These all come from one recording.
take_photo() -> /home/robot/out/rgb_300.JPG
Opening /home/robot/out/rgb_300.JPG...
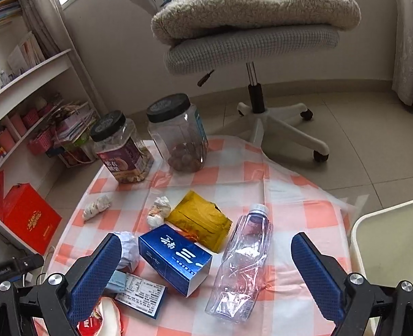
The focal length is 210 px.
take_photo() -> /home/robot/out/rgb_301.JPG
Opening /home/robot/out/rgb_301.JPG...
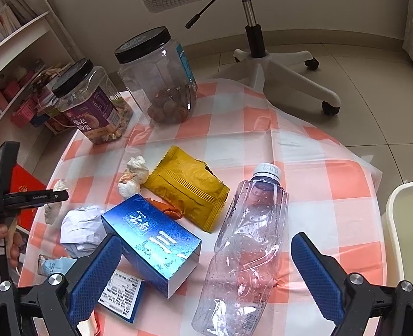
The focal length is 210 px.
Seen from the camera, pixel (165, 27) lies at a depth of 11 inches.
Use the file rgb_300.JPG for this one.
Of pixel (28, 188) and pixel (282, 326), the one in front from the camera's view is pixel (282, 326).
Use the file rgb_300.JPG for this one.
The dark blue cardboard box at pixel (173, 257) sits 11 inches from the camera.
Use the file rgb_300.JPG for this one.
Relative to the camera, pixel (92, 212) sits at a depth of 18 inches.
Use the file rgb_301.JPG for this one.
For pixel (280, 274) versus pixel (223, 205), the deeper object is pixel (223, 205).
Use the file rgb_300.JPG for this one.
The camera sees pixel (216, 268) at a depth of 12 inches.
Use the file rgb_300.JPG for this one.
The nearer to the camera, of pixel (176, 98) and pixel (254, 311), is pixel (254, 311).
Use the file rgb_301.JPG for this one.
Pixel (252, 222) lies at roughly 7 inches from the camera.
